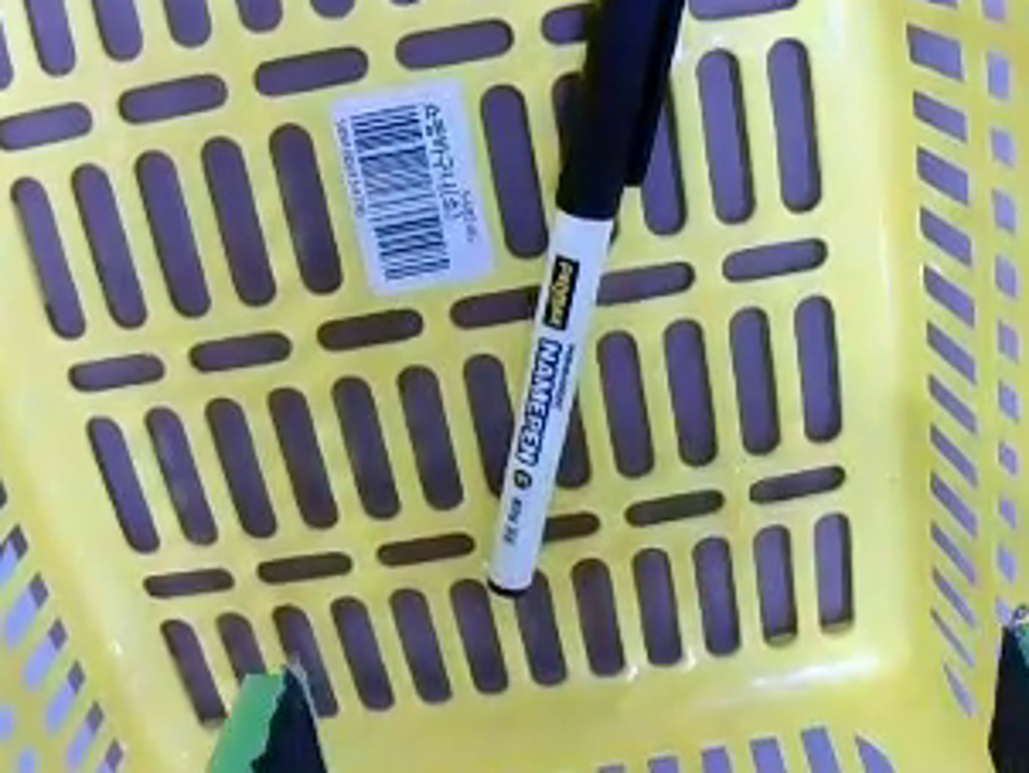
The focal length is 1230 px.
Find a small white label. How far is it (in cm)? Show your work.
Pixel: (407, 148)
Opposite edges: (395, 90), (434, 284)
Span in the image = √((434 − 395)² + (284 − 90)²) = 198 px
Physical span ≈ 3.9 cm
Distance from the camera = focal length × physical span ÷ span in the image = 1230 × 3.9 ÷ 198 = 24.2 cm
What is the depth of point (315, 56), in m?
0.226
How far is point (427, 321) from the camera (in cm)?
24.6
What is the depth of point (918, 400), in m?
0.253
